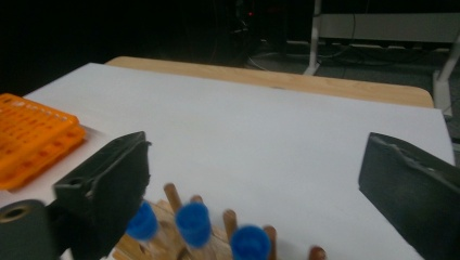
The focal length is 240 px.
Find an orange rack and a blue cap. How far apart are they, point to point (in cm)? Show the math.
Orange rack: at (42, 132), depth ≈ 33.6 cm
Blue cap: at (250, 241), depth ≈ 10.4 cm
Difference across the image ≈ 28.1 cm
Depth difference = 33.6 − 10.4 = 23.2 cm
Total distance = √(difference across the image² + depth difference²) = √(28.1² + 23.2²) = 36.4 cm
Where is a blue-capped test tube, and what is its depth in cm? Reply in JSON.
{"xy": [144, 230], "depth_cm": 10.4}
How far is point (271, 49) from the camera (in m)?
2.150
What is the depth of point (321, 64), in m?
1.799
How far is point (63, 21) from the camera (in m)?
1.132
